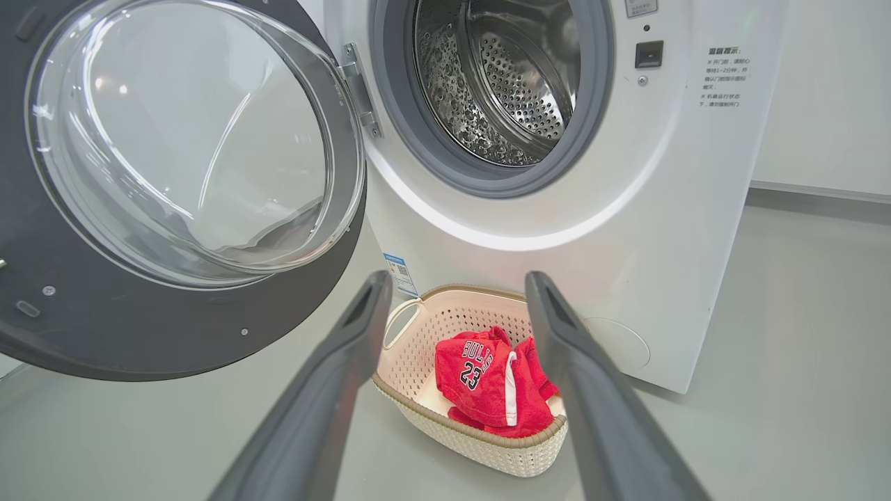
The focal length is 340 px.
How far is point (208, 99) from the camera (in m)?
0.298
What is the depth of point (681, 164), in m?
0.291
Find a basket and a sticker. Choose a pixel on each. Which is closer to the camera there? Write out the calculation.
Basket: pixel (459, 308), depth ≈ 58.0 cm
Sticker: pixel (725, 75), depth ≈ 24.0 cm
Depths: 24.0 < 58.0
Answer: sticker
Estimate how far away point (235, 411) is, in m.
0.623
